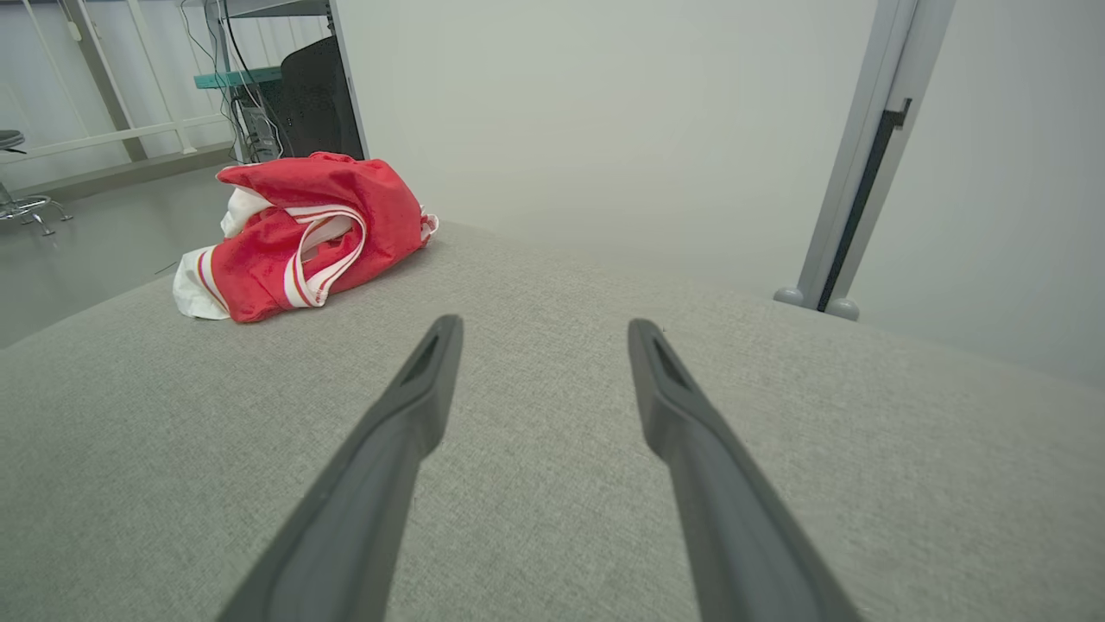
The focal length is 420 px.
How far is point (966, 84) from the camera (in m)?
0.425
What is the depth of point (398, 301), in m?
0.356
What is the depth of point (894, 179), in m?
0.500
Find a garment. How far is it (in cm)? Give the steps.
Location: (324, 221)
Edges: (289, 158), (313, 306)
Apparent span = √((313 - 289)² + (306 - 158)²) = 150 px
Actual span ≈ 12.9 cm
Distance from the camera = focal length × actual span / apparent span = 420 × 12.9 / 150 = 36.1 cm
